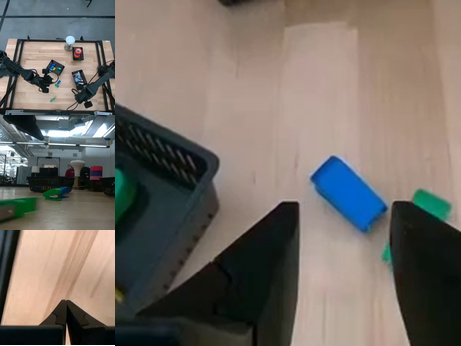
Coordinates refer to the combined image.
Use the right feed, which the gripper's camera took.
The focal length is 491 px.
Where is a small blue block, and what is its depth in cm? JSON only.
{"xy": [349, 194], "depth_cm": 24.3}
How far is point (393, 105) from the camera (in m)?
0.279
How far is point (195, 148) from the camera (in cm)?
22.7
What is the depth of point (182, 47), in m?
0.329
